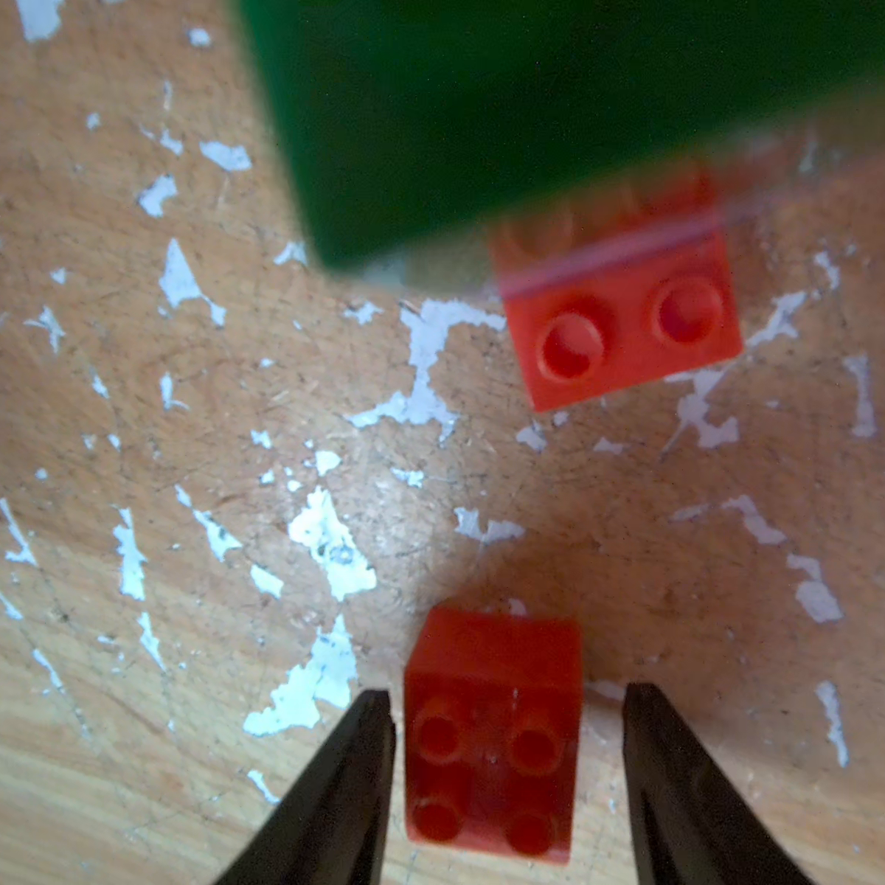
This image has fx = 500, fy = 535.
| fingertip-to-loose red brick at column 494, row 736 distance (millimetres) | 9 |
